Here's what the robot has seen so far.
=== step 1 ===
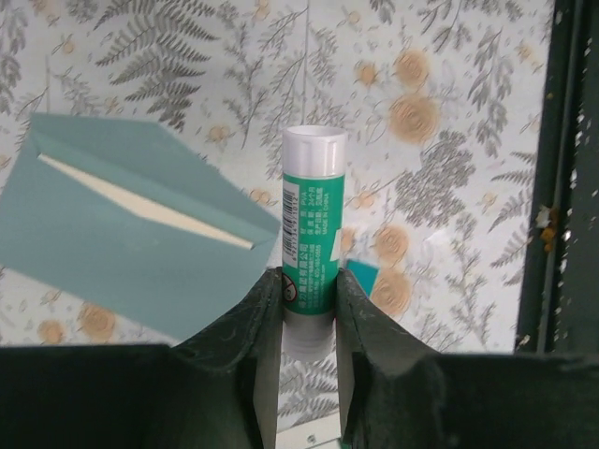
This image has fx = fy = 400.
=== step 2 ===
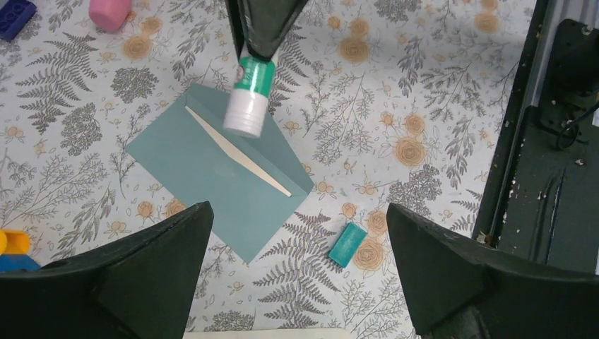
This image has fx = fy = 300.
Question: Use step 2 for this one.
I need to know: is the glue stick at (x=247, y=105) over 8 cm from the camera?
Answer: yes

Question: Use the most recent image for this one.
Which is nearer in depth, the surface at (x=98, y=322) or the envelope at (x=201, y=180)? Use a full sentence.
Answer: Checking the surface at (x=98, y=322) against the envelope at (x=201, y=180), the one with less depth is the surface at (x=98, y=322).

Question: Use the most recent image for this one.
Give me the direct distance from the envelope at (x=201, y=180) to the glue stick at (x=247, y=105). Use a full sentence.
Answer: From the envelope at (x=201, y=180) to the glue stick at (x=247, y=105) it is 25.7 cm.

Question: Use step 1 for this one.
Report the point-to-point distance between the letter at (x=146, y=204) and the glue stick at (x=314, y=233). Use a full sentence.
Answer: The actual distance between the letter at (x=146, y=204) and the glue stick at (x=314, y=233) is close to 24.7 cm.

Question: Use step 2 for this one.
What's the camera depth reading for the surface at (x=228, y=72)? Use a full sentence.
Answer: Looking through the camera, the surface at (x=228, y=72) is about 42.9 cm away.

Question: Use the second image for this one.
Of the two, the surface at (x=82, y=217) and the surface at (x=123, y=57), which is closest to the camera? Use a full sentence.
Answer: From the camera's viewpoint, the closer of the surface at (x=82, y=217) and the surface at (x=123, y=57) is the surface at (x=82, y=217).

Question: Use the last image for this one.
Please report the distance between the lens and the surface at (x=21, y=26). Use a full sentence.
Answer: As far as I can tell, the surface at (x=21, y=26) is 43.2 cm from the camera.

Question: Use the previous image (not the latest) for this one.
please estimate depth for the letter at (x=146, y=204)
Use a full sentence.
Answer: In camera coordinates, the letter at (x=146, y=204) has a depth of 33.3 cm.

